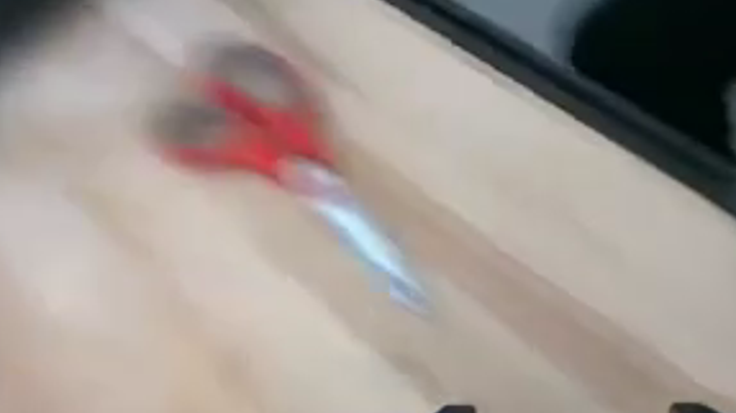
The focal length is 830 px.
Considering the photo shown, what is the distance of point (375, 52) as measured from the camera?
0.44 m

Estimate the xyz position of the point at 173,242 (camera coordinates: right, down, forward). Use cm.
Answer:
(-9.1, 1.8, 41.5)

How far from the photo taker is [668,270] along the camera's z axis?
324 millimetres

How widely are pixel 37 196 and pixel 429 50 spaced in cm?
21.5

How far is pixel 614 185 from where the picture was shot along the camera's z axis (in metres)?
0.35

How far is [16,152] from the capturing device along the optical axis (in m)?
0.48

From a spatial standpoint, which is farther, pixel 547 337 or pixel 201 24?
pixel 201 24

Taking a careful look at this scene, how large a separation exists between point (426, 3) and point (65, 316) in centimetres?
23.7

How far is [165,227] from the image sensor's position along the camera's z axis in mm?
422

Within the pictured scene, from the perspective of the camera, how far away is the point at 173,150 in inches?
17.44

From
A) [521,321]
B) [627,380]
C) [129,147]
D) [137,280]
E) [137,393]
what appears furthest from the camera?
[129,147]

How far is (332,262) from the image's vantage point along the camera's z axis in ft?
1.25

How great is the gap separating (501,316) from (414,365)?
41 mm

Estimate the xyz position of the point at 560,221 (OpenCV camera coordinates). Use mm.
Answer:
(83, 7, 352)

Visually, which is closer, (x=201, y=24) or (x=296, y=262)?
(x=296, y=262)

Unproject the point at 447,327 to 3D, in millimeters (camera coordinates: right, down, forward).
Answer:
(34, 50, 343)

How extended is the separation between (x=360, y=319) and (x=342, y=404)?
38mm

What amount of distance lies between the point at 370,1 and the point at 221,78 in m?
0.09

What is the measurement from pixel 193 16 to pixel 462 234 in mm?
226

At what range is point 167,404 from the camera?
367mm

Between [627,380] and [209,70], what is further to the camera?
[209,70]

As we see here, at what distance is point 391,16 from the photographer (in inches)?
17.77

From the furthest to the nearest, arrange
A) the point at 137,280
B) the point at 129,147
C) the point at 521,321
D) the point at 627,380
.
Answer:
the point at 129,147
the point at 137,280
the point at 521,321
the point at 627,380
